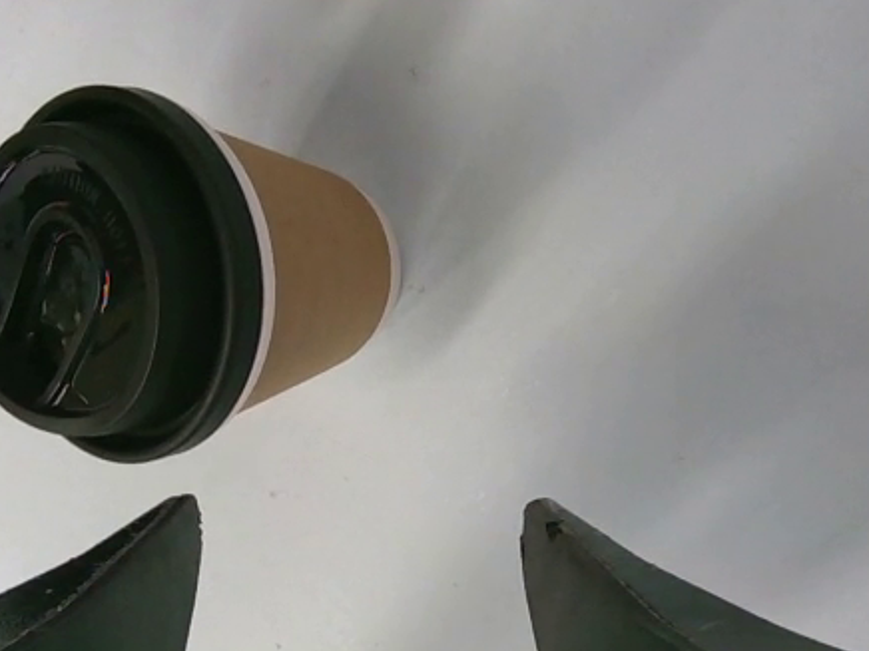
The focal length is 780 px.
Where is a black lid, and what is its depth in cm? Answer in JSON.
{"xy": [114, 275], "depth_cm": 17.1}
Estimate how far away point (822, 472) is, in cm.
20.5
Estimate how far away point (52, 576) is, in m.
0.10
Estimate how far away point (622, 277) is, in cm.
22.1
